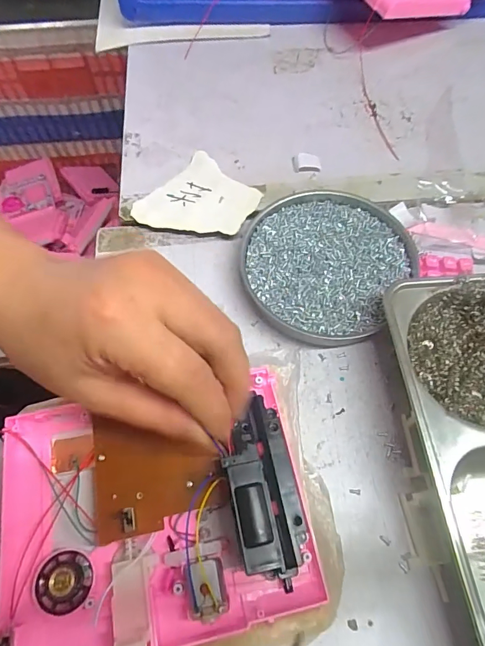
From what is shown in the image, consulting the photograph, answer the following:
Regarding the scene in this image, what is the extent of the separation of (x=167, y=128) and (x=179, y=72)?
3.93 inches

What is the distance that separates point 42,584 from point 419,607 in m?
0.21

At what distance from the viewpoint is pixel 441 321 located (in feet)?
0.93

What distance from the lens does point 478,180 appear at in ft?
1.25

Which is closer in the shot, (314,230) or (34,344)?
(34,344)

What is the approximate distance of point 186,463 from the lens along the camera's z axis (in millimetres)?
242

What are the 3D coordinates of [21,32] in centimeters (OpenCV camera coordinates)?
(-50.2, -66.2, 93.8)

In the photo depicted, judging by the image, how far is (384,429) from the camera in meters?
0.29

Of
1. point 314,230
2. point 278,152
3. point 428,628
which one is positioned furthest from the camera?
point 278,152

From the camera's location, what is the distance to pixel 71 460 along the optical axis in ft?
0.81

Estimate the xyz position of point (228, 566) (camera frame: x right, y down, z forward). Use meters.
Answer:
(-0.007, 0.134, 0.226)

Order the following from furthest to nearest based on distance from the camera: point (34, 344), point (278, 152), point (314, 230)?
1. point (278, 152)
2. point (314, 230)
3. point (34, 344)

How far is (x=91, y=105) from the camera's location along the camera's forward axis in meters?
1.10

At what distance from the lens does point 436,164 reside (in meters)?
0.39

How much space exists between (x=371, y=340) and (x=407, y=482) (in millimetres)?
102

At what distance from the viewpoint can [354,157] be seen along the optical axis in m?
0.39

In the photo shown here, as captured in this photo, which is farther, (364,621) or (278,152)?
(278,152)

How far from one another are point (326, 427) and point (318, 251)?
144mm

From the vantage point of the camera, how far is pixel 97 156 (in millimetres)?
1247

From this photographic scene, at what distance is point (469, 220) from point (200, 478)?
0.32 meters

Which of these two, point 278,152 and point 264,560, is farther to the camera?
point 278,152

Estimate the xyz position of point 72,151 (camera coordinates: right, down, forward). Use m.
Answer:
(-0.503, -0.510, 1.222)

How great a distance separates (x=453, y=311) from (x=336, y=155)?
0.640ft
